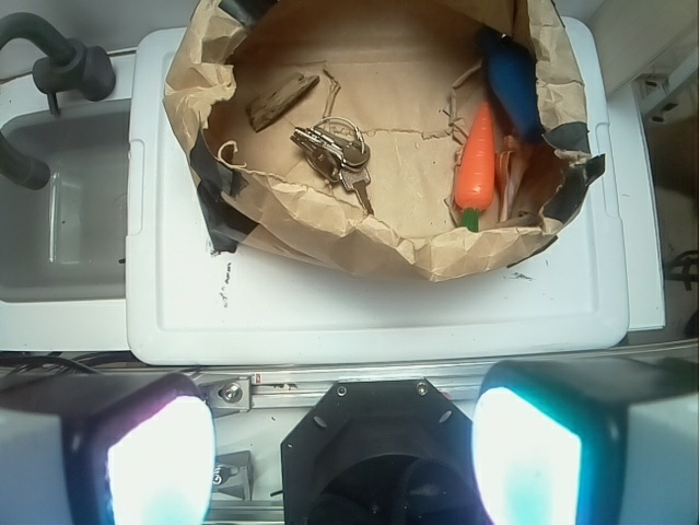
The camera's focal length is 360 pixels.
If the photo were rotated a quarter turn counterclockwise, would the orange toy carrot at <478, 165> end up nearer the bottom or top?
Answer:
top
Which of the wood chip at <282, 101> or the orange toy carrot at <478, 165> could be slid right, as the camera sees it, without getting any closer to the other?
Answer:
the orange toy carrot
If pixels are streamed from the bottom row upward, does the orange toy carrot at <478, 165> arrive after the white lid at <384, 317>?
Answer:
yes
